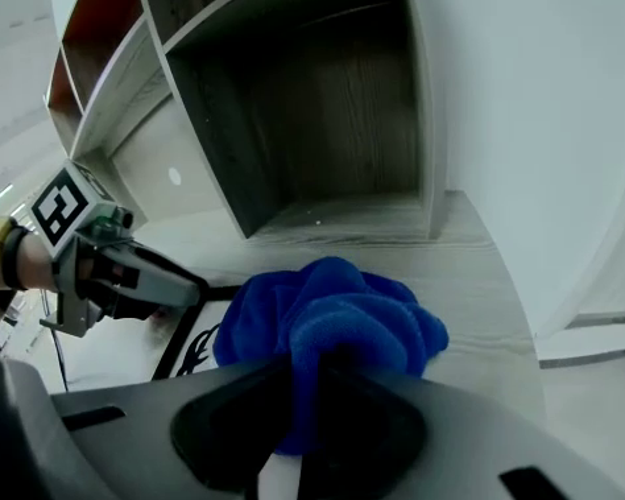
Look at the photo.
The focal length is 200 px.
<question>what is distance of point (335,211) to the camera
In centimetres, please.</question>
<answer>28.9</answer>
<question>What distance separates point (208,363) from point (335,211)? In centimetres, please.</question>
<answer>24.2</answer>
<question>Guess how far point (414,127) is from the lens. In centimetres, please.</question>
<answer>23.3</answer>
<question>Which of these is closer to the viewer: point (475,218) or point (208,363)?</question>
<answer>point (208,363)</answer>
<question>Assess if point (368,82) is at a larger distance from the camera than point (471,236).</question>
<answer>yes</answer>
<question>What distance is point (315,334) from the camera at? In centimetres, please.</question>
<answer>9.7</answer>
